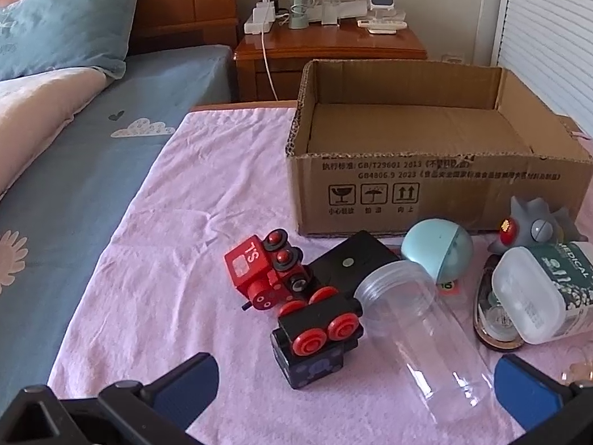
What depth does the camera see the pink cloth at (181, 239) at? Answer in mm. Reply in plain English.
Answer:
The depth of the pink cloth at (181, 239) is 338mm.
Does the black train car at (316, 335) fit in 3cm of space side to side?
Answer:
Nope
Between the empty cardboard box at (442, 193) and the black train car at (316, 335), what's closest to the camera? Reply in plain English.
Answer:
The empty cardboard box at (442, 193) and the black train car at (316, 335) differ in depth, and the closer of them is the black train car.
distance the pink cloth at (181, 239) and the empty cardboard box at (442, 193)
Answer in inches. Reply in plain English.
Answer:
The straight-line distance between the pink cloth at (181, 239) and the empty cardboard box at (442, 193) is 8.6in.
